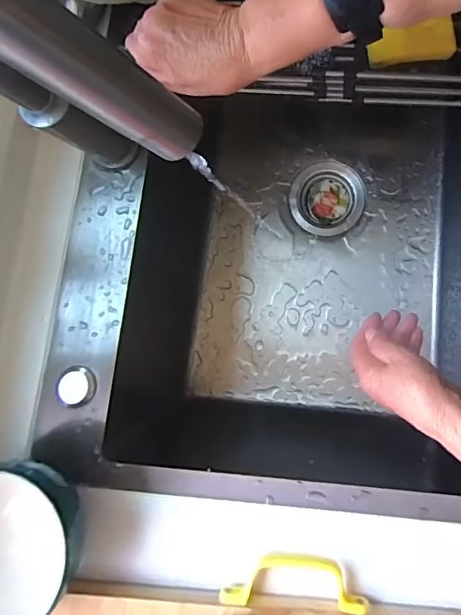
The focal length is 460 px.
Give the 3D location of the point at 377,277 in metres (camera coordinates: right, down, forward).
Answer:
(0.206, -0.044, 0.613)

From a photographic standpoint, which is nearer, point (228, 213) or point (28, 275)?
point (28, 275)

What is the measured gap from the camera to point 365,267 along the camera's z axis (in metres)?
0.616

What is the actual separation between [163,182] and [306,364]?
321 mm

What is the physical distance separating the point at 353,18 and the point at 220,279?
0.430m

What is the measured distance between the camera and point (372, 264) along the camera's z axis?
0.614 metres

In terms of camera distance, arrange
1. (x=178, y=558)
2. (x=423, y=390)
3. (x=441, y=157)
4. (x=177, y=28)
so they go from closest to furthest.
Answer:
(x=177, y=28), (x=423, y=390), (x=178, y=558), (x=441, y=157)

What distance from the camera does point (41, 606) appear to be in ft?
1.466

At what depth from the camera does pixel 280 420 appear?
0.613m

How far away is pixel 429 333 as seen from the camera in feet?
1.933

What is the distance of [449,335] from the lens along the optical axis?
0.557 metres

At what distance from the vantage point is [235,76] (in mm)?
318

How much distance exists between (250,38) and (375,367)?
11.21 inches

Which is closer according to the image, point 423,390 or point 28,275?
point 423,390

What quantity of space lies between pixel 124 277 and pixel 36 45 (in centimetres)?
35.9

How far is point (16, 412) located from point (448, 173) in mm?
559

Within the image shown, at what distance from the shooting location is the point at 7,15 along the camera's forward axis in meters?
0.123

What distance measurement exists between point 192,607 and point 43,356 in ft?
0.832

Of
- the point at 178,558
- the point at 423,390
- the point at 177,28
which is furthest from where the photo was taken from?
the point at 178,558

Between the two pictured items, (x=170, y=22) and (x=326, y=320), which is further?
(x=326, y=320)

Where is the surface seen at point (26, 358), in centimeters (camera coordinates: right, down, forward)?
(-17.9, 3.6, 49.9)

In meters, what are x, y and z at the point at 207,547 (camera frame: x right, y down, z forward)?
(-0.010, 0.206, 0.489)

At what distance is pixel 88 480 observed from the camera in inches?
19.56
